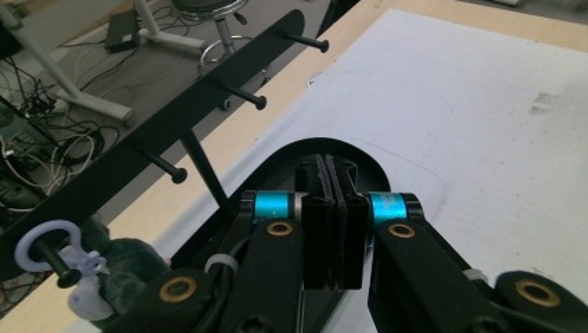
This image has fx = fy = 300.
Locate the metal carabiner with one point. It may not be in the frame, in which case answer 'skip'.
skip

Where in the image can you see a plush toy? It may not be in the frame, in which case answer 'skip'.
(121,274)

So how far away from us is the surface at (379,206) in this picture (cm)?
8.5 cm.

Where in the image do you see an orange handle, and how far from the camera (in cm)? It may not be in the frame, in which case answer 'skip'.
skip

